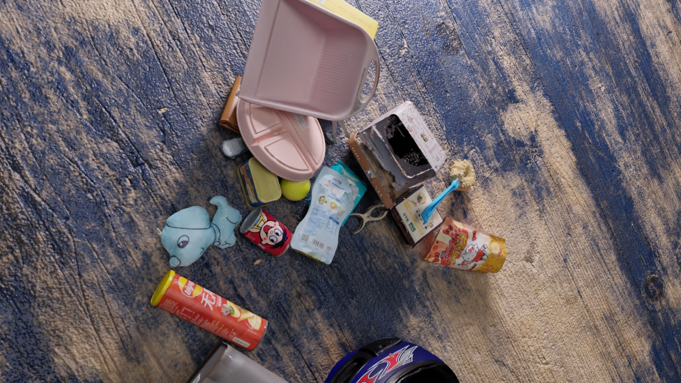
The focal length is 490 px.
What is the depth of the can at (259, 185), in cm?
100.4
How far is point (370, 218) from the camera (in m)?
1.116
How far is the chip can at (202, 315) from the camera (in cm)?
93.4
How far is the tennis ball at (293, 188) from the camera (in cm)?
104.7
